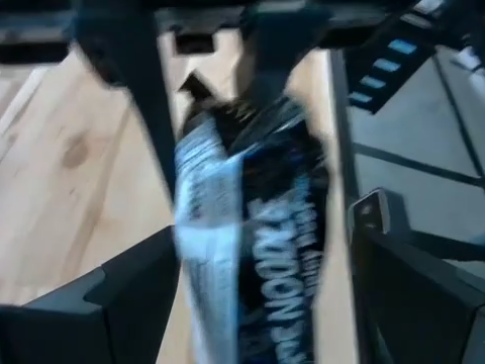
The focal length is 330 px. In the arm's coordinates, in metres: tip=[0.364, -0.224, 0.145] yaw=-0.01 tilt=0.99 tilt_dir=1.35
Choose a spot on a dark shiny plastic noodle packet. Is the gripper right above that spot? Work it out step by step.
Dark shiny plastic noodle packet: pixel (255, 238)
Going straight down, the gripper lands at: (189, 330)
Offset right in the image ≈ -0.017 m (measured parallel to the ground, though from here the point appears right of the landing spot)
Offset up in the image ≈ -0.014 m (measured parallel to the ground, though from here the point appears above the landing spot)
Image right, in the arm's axes = (cos(yaw), sin(yaw)) = (cos(-0.01), sin(-0.01)) = (1.000, -0.010)
Image up, in the arm's axes = (-sin(yaw), cos(yaw)) = (0.010, 1.000)
Move = offset right * image right + offset up * image up = -0.017 * (1.000, -0.010) + (-0.014) * (0.010, 1.000) = (-0.017, -0.014) m
Goal = tip + move = (0.364, -0.224) + (-0.017, -0.014) = (0.347, -0.238) m
Distance to move = sqrt((-0.017)^2 + (-0.014)^2) = 0.022 m
Lined up (within 0.02 m)? 0.022 >= 0.02, so no
